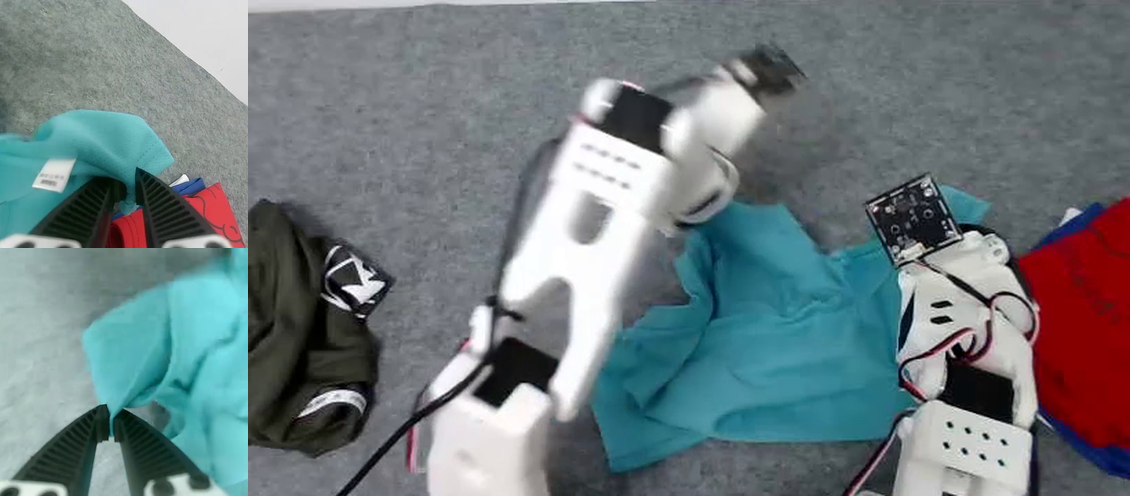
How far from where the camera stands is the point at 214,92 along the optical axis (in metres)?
0.431

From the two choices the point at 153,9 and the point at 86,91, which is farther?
the point at 153,9

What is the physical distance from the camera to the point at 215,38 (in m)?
0.427

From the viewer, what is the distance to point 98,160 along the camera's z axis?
4.81 inches

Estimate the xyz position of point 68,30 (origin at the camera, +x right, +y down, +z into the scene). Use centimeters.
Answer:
(-6.5, -11.0, 28.1)

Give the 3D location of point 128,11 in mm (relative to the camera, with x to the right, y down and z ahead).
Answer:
(7, -172, 358)

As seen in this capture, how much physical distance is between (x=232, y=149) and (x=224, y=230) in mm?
188

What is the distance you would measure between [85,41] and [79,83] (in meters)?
0.063

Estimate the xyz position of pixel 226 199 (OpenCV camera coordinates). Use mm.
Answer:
(122, 90, 270)

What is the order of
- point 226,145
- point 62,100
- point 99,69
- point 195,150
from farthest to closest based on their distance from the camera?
point 226,145
point 195,150
point 99,69
point 62,100

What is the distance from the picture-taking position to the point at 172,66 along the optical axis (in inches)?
14.88

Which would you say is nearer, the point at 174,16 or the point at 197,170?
the point at 197,170

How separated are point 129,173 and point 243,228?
1.033 ft

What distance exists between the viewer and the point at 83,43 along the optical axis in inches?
11.30

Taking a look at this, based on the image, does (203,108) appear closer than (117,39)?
No

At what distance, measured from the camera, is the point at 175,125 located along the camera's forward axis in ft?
1.092

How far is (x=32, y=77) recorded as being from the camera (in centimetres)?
23.5

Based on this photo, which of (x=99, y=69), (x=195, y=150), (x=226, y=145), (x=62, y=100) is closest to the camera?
(x=62, y=100)

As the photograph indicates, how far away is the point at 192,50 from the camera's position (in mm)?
457

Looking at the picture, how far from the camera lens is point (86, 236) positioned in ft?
0.267

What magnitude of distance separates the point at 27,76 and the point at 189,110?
0.239m

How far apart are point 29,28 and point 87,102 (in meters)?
0.096

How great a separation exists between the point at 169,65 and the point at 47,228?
337 millimetres
